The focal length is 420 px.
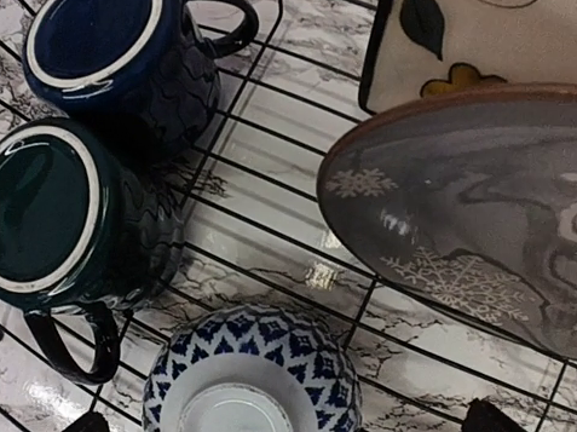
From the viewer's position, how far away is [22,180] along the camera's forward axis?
0.480ft

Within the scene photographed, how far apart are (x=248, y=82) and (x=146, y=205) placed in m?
0.130

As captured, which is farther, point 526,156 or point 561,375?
point 561,375

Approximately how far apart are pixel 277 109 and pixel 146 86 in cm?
11.1

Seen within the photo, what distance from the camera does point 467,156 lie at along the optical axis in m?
0.099

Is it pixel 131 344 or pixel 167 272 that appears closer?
pixel 167 272

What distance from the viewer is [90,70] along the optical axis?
0.506 ft

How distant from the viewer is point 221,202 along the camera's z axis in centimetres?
25.2

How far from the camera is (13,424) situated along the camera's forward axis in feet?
0.749

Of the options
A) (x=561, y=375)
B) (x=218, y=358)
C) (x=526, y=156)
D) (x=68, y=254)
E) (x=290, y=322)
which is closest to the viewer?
(x=526, y=156)

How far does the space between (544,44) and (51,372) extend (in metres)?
0.337

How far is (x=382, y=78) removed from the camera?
0.669ft

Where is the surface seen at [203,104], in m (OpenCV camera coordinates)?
(-0.046, -0.061, 0.220)

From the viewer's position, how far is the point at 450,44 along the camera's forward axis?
17.3cm

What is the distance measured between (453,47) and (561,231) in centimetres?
10.1

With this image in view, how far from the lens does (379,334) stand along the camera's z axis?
8.41 inches

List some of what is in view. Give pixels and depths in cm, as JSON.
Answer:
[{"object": "square cream floral plate", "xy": [530, 15], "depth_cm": 14.0}, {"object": "round grey plate", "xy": [506, 243], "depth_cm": 14.6}, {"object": "small blue-and-white patterned bowl", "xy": [251, 407], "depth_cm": 15.2}]

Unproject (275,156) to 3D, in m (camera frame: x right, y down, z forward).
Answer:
(-0.008, -0.037, 0.257)
